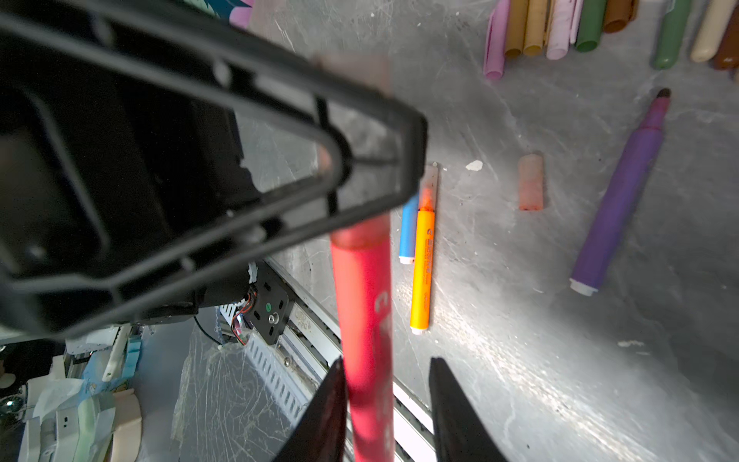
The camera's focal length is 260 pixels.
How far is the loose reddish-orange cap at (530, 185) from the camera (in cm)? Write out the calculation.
Physical size ≈ 3.8 cm
Edges: (530, 154), (531, 210)
Size in the image = √((531 - 530)² + (210 - 154)²) = 56 px
Distance = focal length · physical size / size in the image = 260 · 3.8 / 56 = 17.6 cm
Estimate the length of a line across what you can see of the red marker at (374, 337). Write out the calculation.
Physical size ≈ 1.4 cm
Edges: (341, 339), (392, 337)
Size in the image = √((392 - 341)² + (339 - 337)²) = 51 px
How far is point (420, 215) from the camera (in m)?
0.225
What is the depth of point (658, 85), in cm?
16.0
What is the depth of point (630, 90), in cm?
16.7
